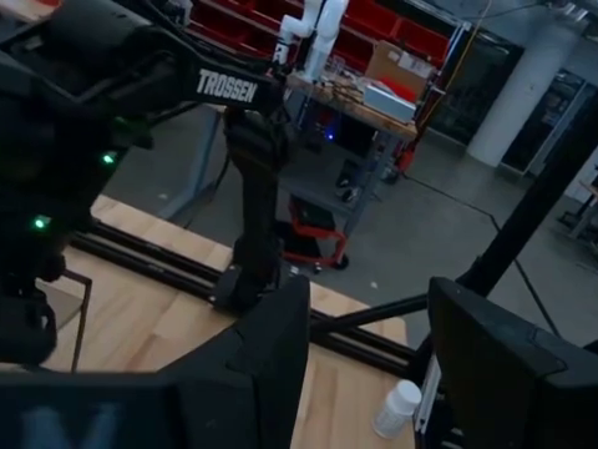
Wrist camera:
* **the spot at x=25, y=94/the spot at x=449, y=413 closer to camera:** The spot at x=25, y=94.
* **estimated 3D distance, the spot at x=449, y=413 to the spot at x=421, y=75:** 2619 millimetres.
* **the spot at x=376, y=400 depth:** 716 millimetres.
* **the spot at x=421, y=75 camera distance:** 2844 millimetres.
